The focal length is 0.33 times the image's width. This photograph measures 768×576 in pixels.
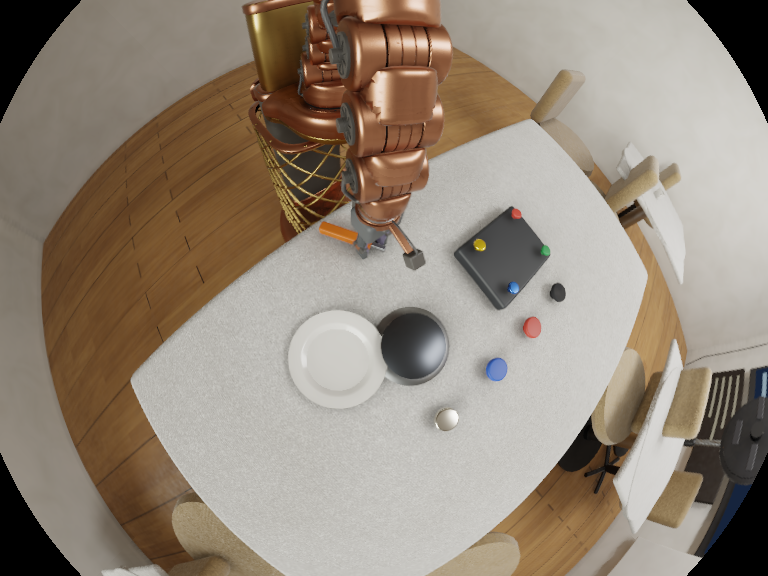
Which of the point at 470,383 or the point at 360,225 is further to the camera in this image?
the point at 470,383

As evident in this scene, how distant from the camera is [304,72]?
39.2 centimetres

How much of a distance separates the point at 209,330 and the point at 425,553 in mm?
692

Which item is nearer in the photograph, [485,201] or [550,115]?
[485,201]

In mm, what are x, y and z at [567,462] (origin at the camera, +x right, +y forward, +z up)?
(1271, 1111, -1209)

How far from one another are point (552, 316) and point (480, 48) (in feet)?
12.065

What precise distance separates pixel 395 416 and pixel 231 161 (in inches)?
72.77

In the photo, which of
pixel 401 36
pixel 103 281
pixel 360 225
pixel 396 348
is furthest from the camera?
pixel 103 281

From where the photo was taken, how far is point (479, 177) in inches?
23.30

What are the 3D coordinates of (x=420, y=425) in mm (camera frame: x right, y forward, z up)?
(69, 426, -261)

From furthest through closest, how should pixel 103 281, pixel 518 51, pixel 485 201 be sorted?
pixel 518 51, pixel 103 281, pixel 485 201

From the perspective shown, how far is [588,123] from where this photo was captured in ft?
5.730

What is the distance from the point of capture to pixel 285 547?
31.0 cm

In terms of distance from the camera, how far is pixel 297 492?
0.359 metres

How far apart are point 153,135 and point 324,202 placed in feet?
7.509

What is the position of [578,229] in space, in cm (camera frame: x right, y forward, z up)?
(60.7, 60.7, 18.3)

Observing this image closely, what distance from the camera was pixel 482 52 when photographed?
82.46 inches

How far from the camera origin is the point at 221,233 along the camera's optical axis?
1259 mm

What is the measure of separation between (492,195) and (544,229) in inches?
6.98

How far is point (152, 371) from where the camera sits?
372mm

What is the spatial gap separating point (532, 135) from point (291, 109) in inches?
32.21

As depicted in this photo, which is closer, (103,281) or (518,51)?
(103,281)

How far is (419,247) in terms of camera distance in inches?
20.29
